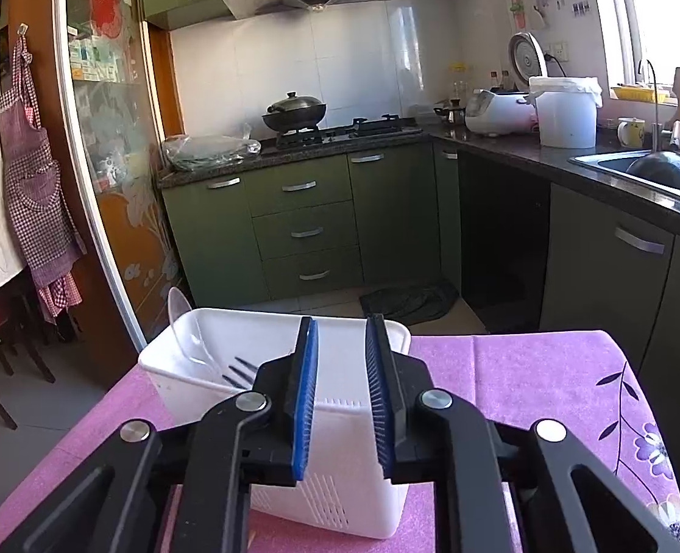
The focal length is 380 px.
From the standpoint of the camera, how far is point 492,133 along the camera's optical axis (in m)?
1.223

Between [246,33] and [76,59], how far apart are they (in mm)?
1119

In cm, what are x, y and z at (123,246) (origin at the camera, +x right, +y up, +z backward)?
(-80.5, 9.7, -123.0)

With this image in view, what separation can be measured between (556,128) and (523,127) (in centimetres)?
26.4

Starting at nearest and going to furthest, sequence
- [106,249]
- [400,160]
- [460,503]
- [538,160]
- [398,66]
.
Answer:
[460,503]
[538,160]
[106,249]
[400,160]
[398,66]

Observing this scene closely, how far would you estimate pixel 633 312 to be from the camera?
1.862ft

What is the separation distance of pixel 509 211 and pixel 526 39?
2.349 feet

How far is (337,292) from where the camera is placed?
1.923 meters

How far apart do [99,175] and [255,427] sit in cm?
136.5

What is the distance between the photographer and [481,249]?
4.366 feet

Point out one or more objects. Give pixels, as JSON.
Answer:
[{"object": "black fork", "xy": [243, 377]}]

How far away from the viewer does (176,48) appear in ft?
5.630

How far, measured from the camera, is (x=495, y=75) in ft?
4.977

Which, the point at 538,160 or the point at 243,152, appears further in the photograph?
the point at 243,152

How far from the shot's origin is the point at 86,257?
3.584 feet

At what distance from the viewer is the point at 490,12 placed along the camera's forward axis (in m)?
1.464

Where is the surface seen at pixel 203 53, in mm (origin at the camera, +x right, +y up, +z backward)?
(-778, 1246, -1755)

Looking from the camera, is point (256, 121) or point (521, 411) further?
point (256, 121)
